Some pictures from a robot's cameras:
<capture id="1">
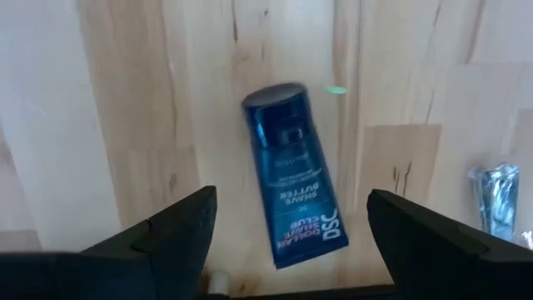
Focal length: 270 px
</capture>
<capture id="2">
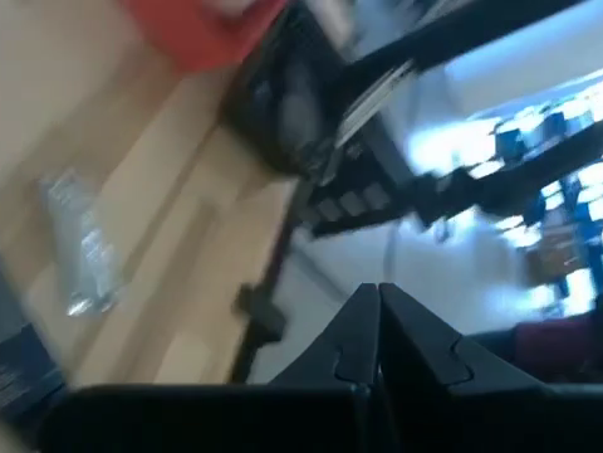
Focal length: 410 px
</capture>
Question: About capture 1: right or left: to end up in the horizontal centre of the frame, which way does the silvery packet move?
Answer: Left.

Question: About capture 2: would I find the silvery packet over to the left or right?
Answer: Left.

